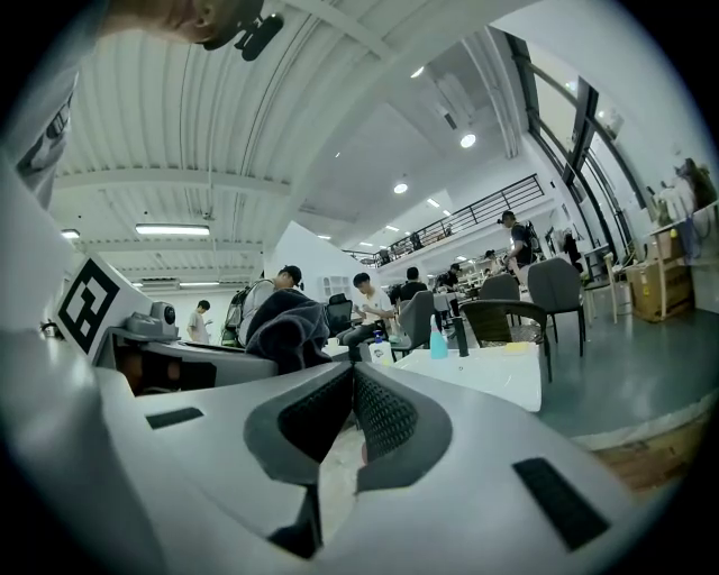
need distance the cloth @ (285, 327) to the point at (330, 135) About 1900 millimeters, straight-line.
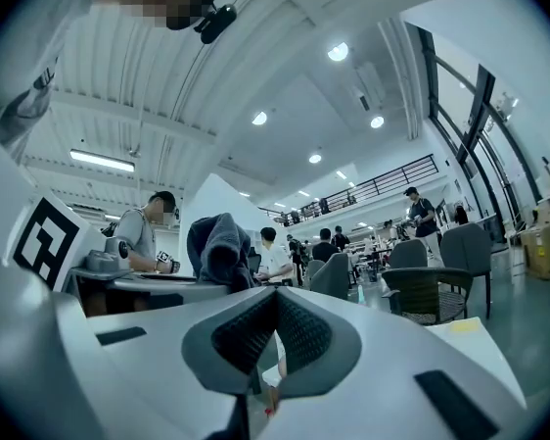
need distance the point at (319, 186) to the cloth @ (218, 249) About 6928 millimeters, straight-line.
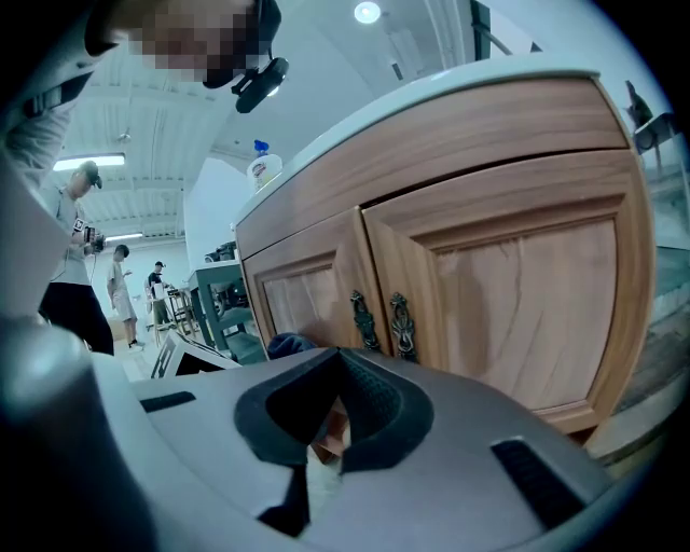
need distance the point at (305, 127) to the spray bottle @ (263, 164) About 5505 millimeters, straight-line.
